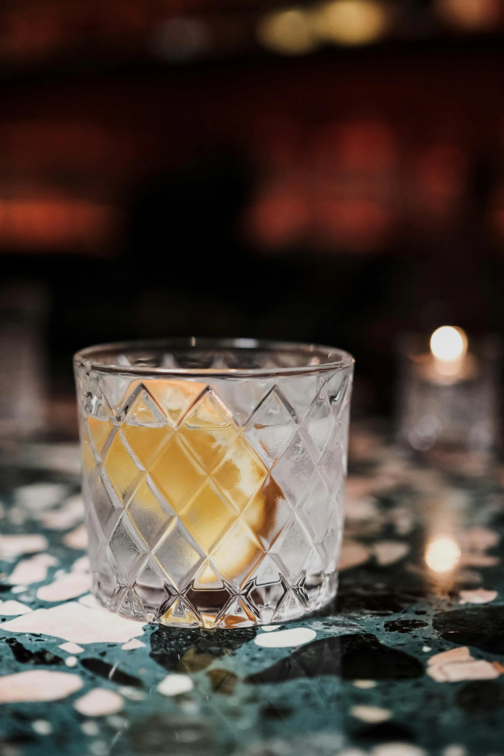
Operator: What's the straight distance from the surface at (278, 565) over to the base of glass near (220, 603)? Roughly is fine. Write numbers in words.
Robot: Two centimetres
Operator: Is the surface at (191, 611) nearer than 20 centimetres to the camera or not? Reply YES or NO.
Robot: NO
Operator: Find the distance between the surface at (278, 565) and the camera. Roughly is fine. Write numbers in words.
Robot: Thirty-three centimetres
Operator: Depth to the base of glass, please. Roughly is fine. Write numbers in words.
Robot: Thirty-three centimetres
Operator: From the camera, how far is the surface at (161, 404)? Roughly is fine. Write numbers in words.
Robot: Thirty-three centimetres
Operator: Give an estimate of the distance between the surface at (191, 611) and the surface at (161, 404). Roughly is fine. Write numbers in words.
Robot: Six centimetres
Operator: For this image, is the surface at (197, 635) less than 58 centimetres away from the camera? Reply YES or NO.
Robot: YES
